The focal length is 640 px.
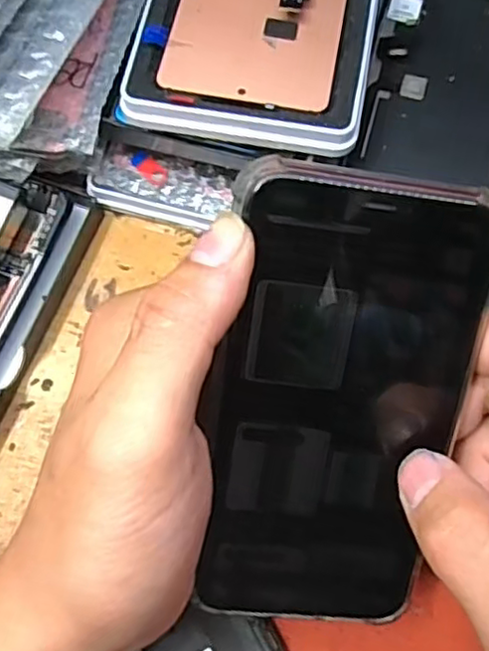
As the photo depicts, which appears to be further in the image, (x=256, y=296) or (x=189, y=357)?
(x=256, y=296)

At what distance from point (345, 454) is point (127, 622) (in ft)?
0.255

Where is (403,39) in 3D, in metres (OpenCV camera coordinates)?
(0.078, -0.141, 0.306)

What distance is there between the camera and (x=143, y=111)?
0.896 ft

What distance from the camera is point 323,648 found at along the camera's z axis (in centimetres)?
26.2

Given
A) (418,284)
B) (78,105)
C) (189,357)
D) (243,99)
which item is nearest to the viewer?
(189,357)

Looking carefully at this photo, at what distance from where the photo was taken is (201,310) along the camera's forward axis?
15.9cm

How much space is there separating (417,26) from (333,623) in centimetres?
27.7

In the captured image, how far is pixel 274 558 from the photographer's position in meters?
0.217

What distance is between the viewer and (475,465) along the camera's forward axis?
214 mm

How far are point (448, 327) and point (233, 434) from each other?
72 millimetres

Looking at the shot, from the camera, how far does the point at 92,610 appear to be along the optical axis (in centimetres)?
16.0

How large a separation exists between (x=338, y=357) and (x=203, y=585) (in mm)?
91

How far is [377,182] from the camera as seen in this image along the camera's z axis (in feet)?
0.552

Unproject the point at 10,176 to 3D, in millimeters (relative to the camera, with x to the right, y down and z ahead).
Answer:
(-105, -68, 297)

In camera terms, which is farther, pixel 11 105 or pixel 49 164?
pixel 49 164

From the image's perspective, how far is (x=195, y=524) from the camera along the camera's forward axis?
16.7cm

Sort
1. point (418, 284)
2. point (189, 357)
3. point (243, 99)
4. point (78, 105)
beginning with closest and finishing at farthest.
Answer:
point (189, 357)
point (418, 284)
point (243, 99)
point (78, 105)

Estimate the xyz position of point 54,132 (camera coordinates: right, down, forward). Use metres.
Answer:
(-0.084, -0.086, 0.289)

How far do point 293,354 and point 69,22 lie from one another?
19.0 cm

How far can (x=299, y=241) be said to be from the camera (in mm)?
175

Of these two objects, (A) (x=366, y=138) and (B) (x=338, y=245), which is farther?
(A) (x=366, y=138)

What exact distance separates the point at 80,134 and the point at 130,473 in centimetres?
18.3
